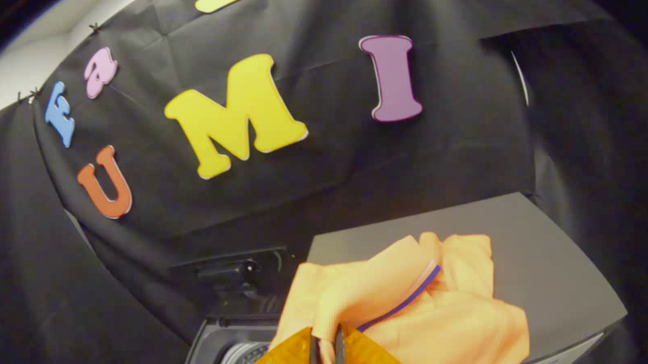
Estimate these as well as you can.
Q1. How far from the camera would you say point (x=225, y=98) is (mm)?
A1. ~651 mm

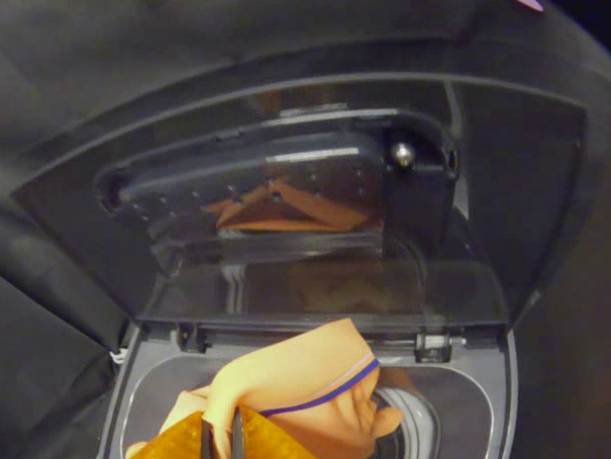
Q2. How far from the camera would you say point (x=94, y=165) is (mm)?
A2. ~150 mm

